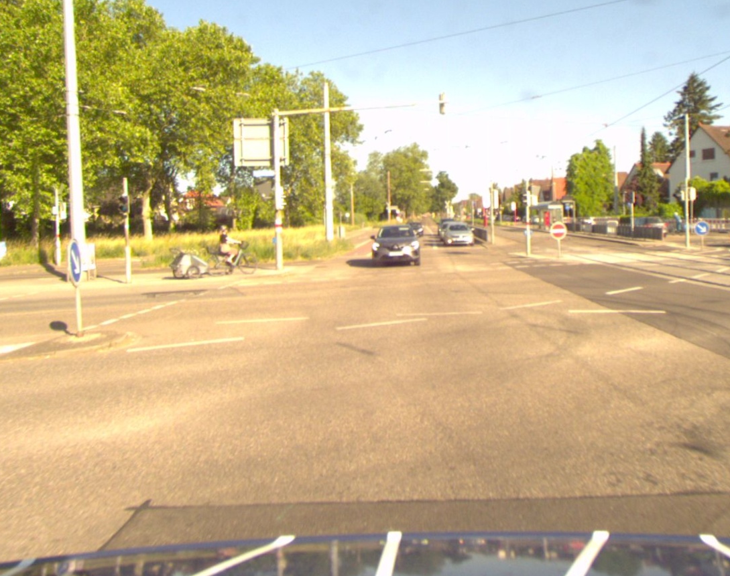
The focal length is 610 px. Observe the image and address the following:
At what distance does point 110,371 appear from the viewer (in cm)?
769

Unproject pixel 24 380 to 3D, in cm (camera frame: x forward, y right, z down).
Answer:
(740, -391, 103)

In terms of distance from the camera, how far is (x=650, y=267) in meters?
19.4

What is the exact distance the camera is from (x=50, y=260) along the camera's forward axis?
102ft

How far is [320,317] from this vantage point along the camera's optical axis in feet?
36.6

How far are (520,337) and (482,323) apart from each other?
1348mm

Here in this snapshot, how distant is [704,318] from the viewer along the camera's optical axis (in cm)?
966

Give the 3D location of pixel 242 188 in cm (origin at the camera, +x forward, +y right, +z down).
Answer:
(5598, -1112, -925)

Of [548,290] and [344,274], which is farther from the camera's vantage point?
[344,274]

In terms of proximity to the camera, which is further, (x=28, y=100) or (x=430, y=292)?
(x=28, y=100)

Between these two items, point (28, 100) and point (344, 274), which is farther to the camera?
point (28, 100)

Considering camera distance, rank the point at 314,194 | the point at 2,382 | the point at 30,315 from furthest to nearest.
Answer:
the point at 314,194 → the point at 30,315 → the point at 2,382

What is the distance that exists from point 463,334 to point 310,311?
385 cm

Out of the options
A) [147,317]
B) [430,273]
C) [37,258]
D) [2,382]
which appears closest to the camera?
[2,382]

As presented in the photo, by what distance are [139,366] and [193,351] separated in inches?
34.2

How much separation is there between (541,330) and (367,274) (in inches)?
451

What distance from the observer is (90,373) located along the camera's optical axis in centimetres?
761

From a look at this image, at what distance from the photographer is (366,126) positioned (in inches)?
2488

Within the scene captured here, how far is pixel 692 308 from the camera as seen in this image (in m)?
10.9

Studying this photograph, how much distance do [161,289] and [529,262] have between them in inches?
519

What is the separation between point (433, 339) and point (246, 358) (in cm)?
263

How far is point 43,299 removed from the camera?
663 inches

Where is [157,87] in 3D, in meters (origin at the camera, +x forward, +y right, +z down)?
(38.76, -13.19, -12.91)
